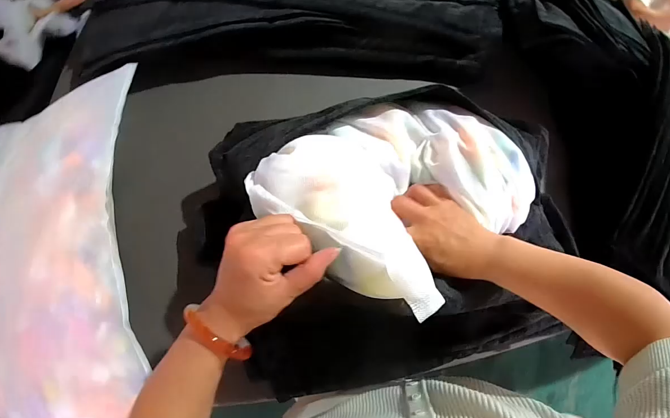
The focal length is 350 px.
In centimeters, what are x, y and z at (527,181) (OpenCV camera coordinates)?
(24.2, -4.2, 39.6)

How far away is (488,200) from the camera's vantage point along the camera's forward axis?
0.370 m

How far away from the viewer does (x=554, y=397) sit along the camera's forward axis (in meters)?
1.279

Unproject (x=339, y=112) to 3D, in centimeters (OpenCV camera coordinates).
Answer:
(0.3, -10.8, 38.0)

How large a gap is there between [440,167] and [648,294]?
0.260 meters

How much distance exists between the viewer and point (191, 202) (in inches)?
19.92

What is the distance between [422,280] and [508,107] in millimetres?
681

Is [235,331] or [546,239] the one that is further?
[546,239]

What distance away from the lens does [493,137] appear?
0.388 meters

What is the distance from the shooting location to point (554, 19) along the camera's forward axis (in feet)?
1.769

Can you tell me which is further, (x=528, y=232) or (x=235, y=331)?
(x=528, y=232)

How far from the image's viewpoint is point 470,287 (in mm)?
445

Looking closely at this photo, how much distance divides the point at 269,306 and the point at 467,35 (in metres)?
0.675

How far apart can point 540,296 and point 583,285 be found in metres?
0.047

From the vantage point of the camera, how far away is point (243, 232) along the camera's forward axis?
0.248 m

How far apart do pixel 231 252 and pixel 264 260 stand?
26 mm

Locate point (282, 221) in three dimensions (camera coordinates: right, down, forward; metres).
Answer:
(-0.041, 0.009, 0.273)

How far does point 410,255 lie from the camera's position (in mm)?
269

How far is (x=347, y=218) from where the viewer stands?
0.277 meters

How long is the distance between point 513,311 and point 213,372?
432 millimetres
